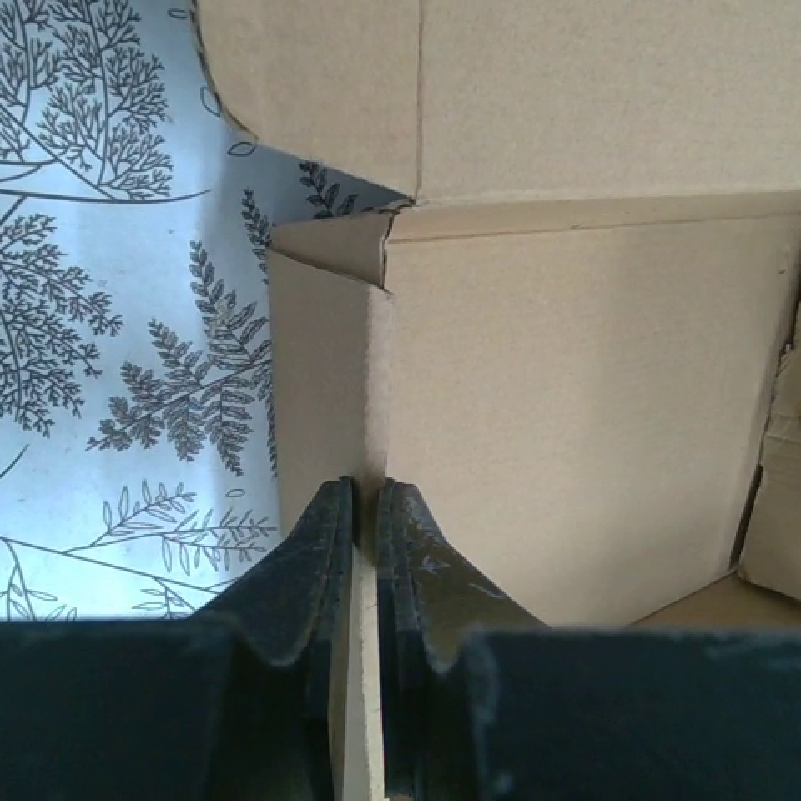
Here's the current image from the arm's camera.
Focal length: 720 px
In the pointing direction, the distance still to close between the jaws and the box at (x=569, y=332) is 0.093 meters.
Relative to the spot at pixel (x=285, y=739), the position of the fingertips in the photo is higher.
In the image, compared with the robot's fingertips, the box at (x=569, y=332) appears higher.
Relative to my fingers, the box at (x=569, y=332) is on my right.
